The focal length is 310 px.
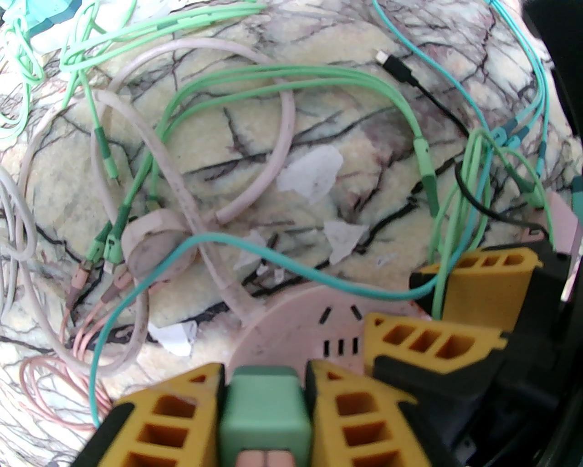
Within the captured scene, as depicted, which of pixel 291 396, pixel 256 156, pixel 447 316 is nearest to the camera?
pixel 291 396

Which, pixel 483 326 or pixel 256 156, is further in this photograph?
pixel 256 156

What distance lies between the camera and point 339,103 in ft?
0.505

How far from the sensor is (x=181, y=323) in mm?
159

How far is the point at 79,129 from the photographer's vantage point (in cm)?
17.5

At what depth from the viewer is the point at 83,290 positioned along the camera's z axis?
168 millimetres

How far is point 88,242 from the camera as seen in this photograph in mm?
169

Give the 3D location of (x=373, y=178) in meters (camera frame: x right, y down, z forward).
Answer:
(0.056, -0.024, 0.150)

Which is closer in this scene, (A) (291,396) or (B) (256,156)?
(A) (291,396)

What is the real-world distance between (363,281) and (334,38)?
143 mm

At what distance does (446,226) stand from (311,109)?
0.098 metres

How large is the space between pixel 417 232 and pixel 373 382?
98 mm

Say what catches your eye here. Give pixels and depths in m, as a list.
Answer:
- round pink socket (314, 319): 0.115 m
- green plug (264, 410): 0.068 m

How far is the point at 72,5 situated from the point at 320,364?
0.269 meters

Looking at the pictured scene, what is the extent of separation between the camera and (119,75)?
168mm

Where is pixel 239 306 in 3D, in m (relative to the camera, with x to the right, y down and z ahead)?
(-0.012, 0.037, 0.137)

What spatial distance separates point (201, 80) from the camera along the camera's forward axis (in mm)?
163

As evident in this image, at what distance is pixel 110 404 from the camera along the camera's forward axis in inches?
6.42
